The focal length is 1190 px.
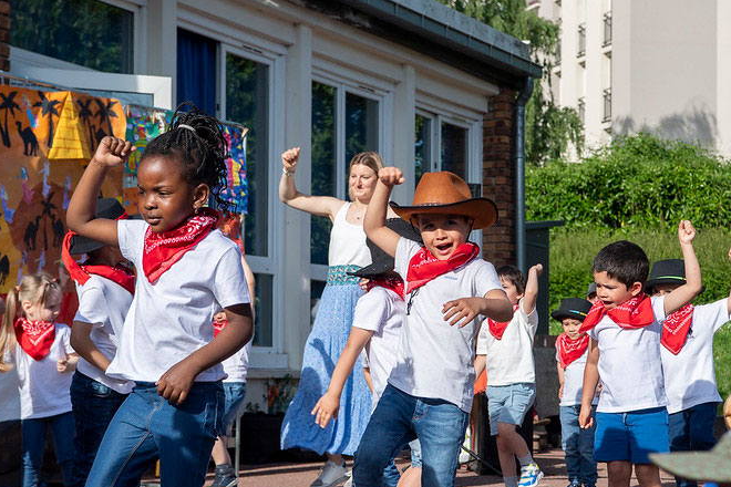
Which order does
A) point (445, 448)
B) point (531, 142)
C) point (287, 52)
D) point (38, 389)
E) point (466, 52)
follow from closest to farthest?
point (445, 448) → point (38, 389) → point (287, 52) → point (466, 52) → point (531, 142)

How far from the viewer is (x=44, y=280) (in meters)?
7.57

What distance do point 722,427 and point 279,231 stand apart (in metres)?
5.64

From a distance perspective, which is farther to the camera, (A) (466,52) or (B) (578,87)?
(B) (578,87)

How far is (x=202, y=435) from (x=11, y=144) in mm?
4797

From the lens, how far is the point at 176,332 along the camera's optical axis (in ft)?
13.3

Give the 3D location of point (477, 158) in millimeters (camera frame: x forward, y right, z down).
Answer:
(15939, 1506, -1135)

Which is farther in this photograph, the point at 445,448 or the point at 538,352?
the point at 538,352

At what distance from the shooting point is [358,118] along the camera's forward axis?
13699mm

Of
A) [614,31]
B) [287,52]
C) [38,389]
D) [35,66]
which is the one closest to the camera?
[38,389]

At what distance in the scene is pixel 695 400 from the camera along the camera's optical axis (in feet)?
25.8

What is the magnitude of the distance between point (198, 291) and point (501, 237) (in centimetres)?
1192

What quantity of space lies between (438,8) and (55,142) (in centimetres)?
679

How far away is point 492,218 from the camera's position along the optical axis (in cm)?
545

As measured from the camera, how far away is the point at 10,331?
7457 mm

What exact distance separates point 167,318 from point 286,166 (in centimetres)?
259

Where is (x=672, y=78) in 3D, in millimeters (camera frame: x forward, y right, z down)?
(44056, 11357, -6118)

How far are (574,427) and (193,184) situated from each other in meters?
6.36

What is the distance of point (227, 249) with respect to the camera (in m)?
4.14

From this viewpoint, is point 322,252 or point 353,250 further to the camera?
point 322,252

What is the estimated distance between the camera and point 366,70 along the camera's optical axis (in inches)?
533

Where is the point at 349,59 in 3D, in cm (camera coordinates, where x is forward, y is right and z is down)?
(1328, -18, -206)

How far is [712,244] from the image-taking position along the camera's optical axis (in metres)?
28.3
